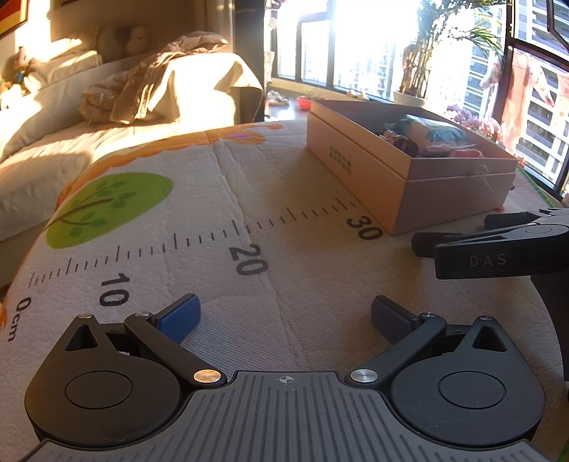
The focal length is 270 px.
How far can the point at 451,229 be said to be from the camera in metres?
0.22

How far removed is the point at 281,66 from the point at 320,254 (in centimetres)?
413.8

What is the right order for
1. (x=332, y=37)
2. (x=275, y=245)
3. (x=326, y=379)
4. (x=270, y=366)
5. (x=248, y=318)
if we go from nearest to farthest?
(x=326, y=379) → (x=270, y=366) → (x=248, y=318) → (x=275, y=245) → (x=332, y=37)

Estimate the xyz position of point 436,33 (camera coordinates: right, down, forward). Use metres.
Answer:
(1.116, -1.480, 1.291)

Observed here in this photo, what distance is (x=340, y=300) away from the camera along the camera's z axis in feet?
0.53

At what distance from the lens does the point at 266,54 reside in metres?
1.31

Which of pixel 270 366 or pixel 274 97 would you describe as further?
pixel 274 97

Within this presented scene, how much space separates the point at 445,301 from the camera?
156 mm

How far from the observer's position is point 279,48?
3.28 metres

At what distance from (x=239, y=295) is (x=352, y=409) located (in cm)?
12.3

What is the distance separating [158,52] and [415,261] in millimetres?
1081

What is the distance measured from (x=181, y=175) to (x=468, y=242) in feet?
0.93

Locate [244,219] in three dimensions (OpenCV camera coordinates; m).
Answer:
(-0.034, -0.013, 0.225)

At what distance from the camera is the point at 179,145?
354 millimetres

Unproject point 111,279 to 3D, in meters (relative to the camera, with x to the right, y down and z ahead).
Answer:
(-0.126, 0.033, 0.162)

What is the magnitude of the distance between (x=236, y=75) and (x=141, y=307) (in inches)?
33.69

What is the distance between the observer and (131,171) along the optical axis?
0.970ft

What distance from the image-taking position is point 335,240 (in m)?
0.20

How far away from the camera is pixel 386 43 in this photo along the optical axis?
202.4cm

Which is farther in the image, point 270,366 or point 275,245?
point 275,245

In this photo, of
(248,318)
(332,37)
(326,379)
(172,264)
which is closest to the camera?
(326,379)

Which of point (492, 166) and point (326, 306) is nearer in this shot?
point (326, 306)

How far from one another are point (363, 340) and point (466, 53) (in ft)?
7.71
